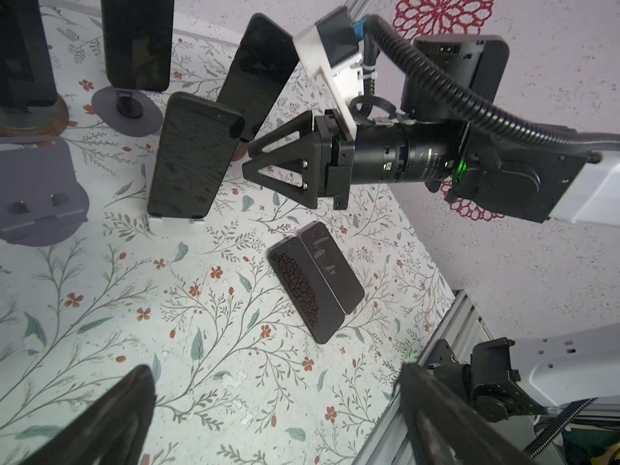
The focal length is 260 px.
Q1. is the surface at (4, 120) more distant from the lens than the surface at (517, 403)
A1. no

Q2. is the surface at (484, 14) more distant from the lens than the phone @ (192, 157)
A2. yes

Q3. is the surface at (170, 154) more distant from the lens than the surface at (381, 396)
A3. no

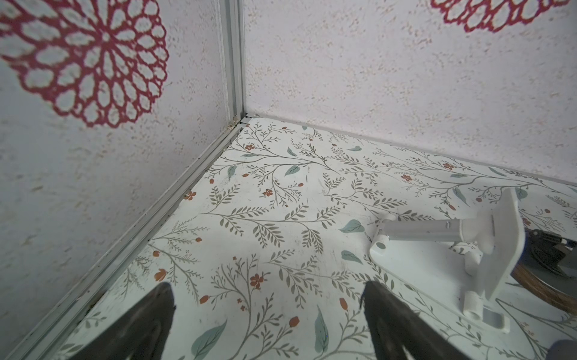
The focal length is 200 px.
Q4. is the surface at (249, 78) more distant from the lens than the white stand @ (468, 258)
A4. yes

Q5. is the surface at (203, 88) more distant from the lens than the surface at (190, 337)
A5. yes

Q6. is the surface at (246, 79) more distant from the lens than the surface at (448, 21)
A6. yes

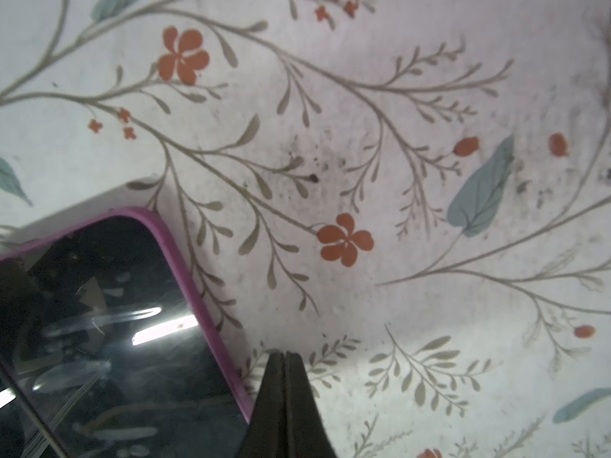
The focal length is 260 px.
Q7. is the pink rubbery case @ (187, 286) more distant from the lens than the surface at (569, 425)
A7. no

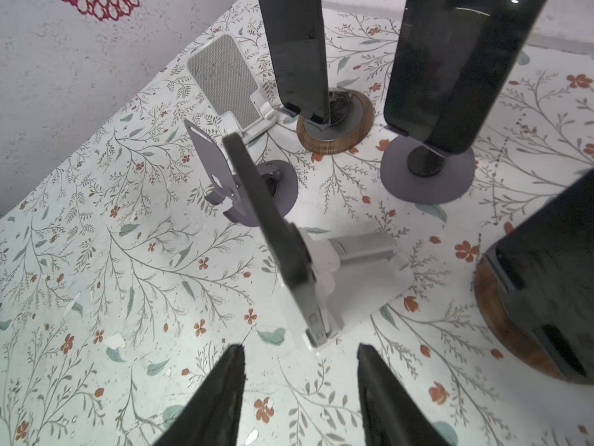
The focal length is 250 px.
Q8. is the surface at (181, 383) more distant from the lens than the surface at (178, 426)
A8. yes

